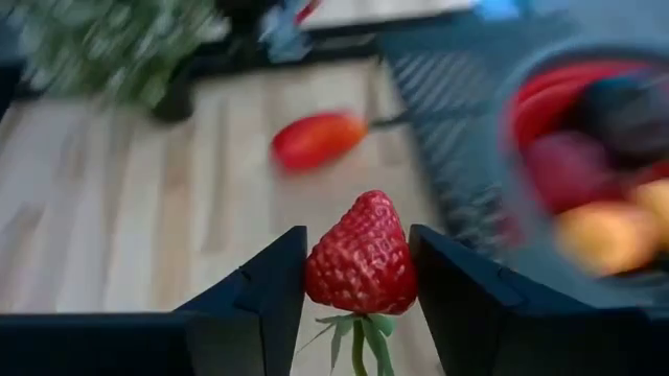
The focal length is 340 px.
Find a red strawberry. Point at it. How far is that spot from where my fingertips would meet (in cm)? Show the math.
Where the fingertips would meet: at (365, 244), depth: about 10.9 cm
Red strawberry: at (361, 273), depth: about 8.8 cm
Forward = object depth - fingertip depth = 8.8 - 10.9 = -2.1 cm
Right of the fingertips: about -0.3 cm
Down from the fingertips: about 0.4 cm
Straight-line distance = sqrt(forward^2 + right^2 + down^2) = sqrt((-2.1)^2 + (-0.3)^2 + 0.4^2) = 2.2 cm
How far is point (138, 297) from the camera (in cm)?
34.8
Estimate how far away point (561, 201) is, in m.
0.160
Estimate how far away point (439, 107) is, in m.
0.298
